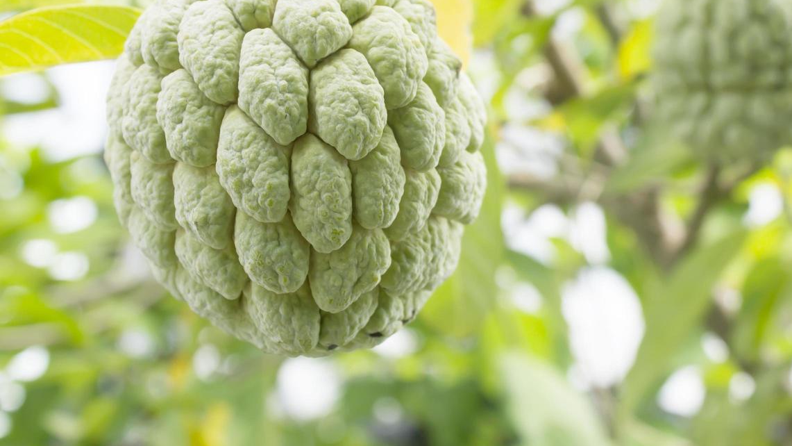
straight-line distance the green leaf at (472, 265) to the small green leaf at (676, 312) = 11.3 centimetres
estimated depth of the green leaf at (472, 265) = 39.4 centimetres
